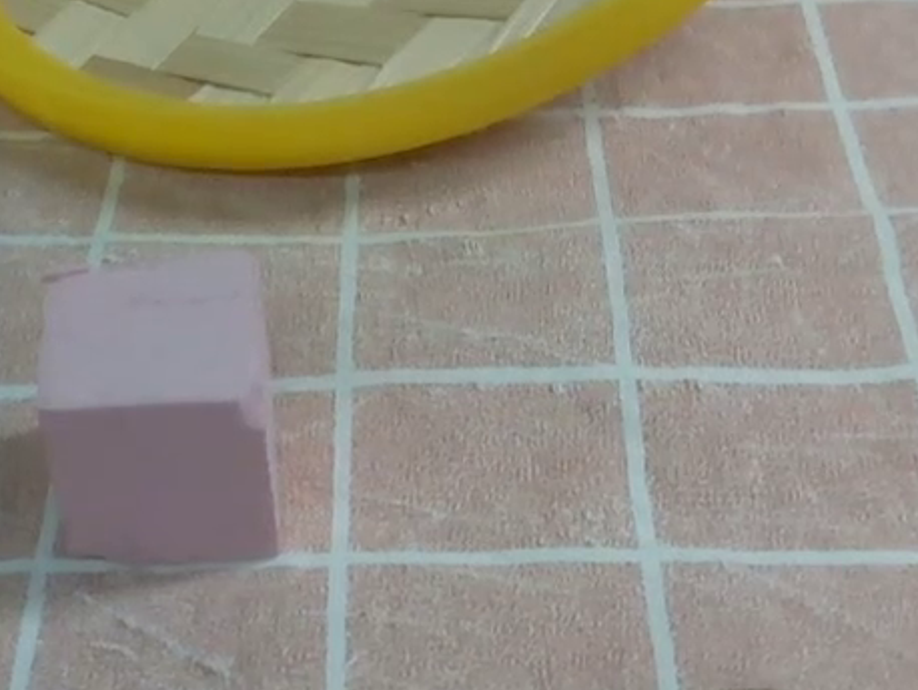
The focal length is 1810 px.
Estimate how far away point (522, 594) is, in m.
0.276
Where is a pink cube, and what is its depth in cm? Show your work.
Location: (151, 327)
Edge pixels: (148, 265), (163, 564)
Span in the image = √((163 − 148)² + (564 − 265)²) = 299 px
Actual span ≈ 4.7 cm
Depth = focal length × actual span / span in the image = 1810 × 4.7 / 299 = 28.5 cm
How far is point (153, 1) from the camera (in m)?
0.400
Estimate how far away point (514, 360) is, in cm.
31.4
